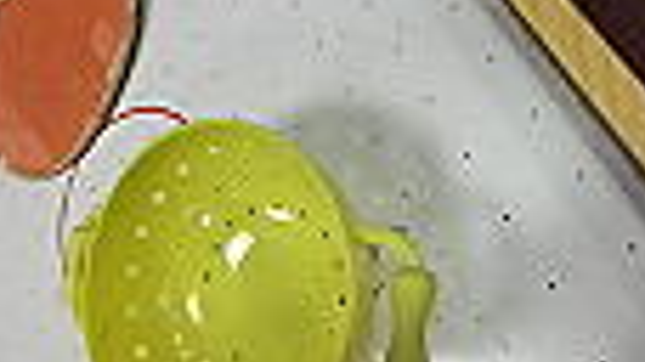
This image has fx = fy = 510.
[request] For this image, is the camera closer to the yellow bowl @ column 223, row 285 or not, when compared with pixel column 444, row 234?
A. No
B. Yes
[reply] A. No
